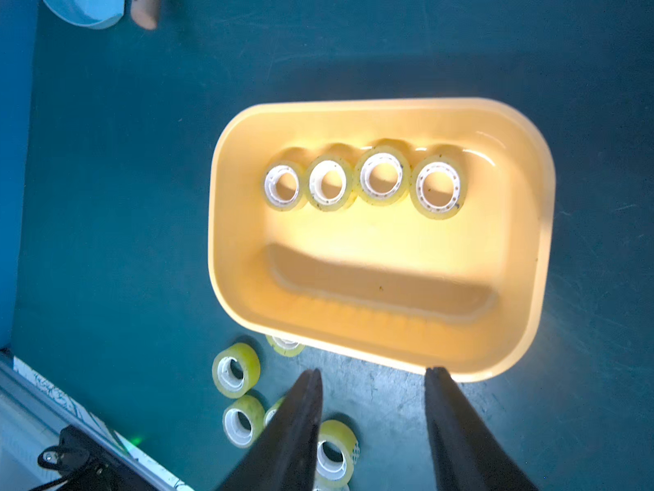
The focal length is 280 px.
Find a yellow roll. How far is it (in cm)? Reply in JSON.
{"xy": [384, 156], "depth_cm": 22.6}
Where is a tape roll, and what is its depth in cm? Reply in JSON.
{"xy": [232, 382], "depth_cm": 29.4}
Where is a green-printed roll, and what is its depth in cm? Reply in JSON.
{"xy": [289, 352], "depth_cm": 26.6}
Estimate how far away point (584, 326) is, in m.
0.21
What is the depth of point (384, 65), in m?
0.24
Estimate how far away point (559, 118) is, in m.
0.20
